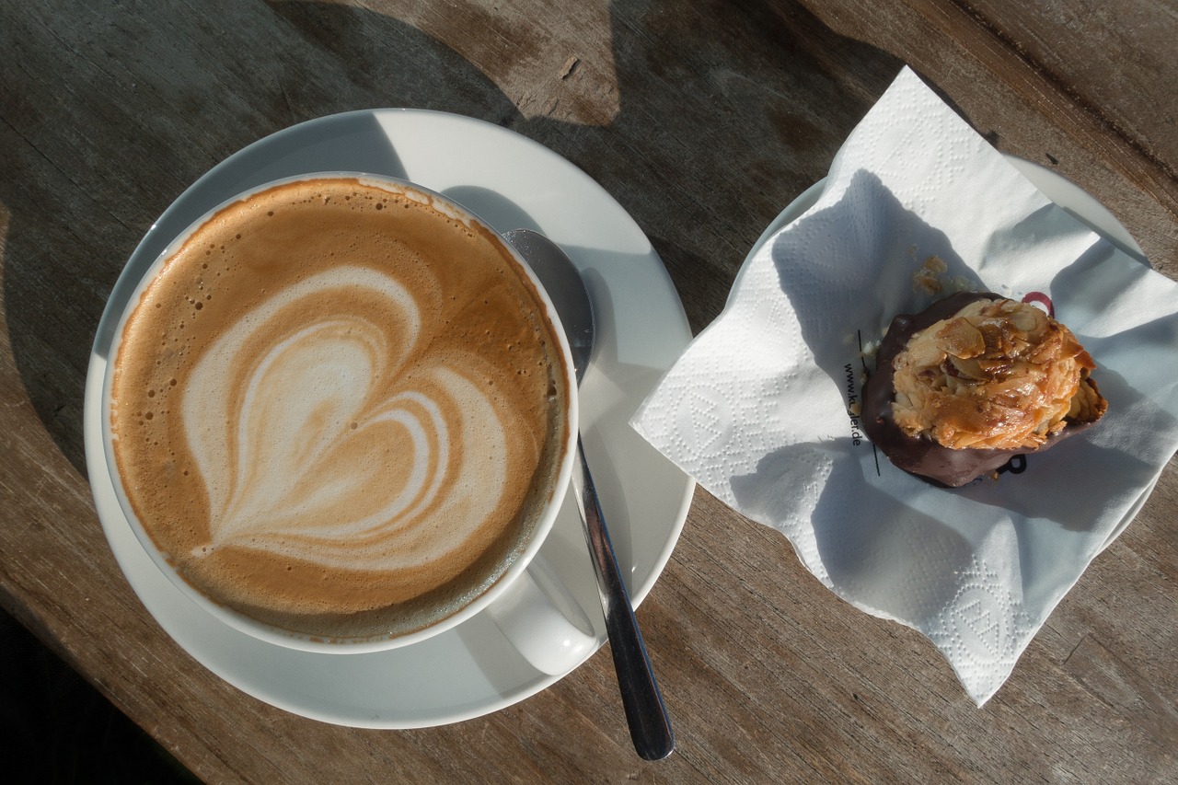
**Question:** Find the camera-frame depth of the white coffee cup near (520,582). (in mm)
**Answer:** Around 219 millimeters.

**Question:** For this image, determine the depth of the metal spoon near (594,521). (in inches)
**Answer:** Around 9 inches.

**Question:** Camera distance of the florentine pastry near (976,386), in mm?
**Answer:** Around 207 millimeters.

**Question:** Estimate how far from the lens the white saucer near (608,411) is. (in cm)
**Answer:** Around 23 centimeters.

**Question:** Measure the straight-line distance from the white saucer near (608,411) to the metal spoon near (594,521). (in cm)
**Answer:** Around 3 centimeters.

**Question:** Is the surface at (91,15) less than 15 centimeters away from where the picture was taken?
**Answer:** No.

